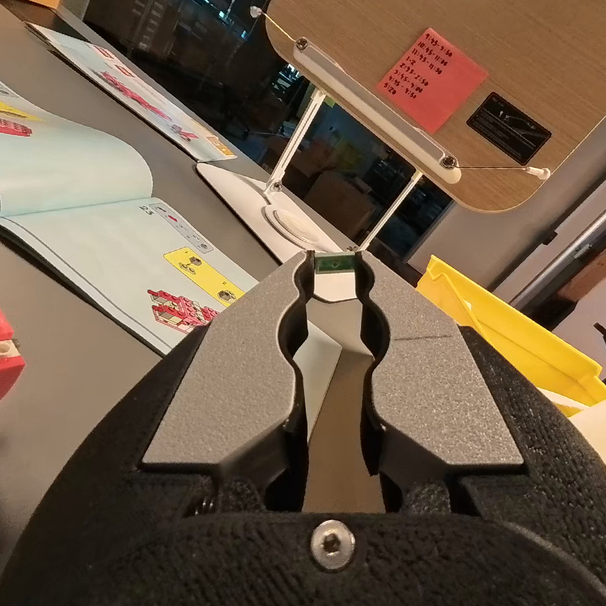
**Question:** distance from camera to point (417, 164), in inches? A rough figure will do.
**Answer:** 14

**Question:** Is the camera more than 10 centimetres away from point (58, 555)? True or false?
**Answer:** False

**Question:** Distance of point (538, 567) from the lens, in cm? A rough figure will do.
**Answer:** 5

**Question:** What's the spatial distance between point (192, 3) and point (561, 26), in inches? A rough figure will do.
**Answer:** 167

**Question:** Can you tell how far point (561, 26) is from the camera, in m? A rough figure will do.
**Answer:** 0.32

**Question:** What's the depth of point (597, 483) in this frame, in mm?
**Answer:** 58

